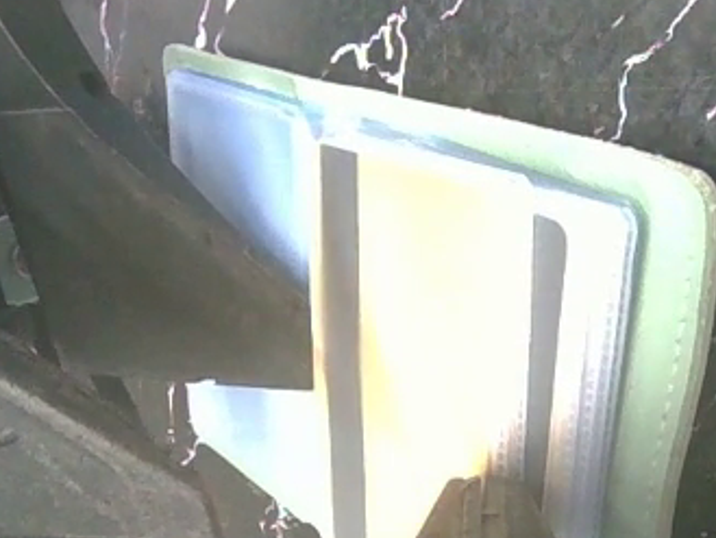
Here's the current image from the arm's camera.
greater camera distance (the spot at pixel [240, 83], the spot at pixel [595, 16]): spot at pixel [240, 83]
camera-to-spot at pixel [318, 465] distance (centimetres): 20.0
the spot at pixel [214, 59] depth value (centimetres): 23.1
